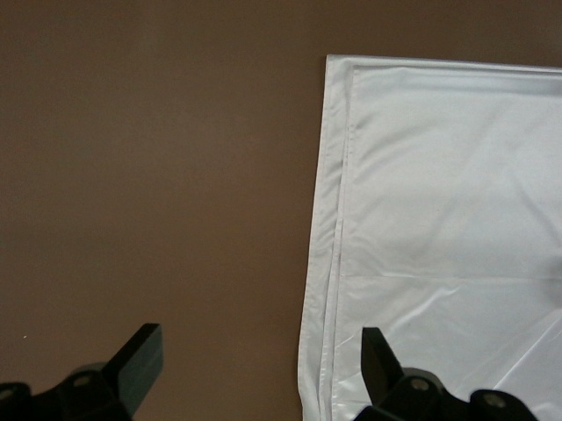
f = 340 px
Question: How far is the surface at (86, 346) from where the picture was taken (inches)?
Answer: 25.0 inches

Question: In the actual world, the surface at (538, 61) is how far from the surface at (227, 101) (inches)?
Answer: 19.9 inches

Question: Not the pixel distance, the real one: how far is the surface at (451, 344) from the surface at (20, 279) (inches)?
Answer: 31.4 inches

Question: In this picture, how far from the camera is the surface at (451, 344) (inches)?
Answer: 24.3 inches

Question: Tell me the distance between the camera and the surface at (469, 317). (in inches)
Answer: 24.0 inches

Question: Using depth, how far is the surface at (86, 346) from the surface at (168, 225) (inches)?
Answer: 11.3 inches

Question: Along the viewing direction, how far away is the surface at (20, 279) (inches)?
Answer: 24.3 inches

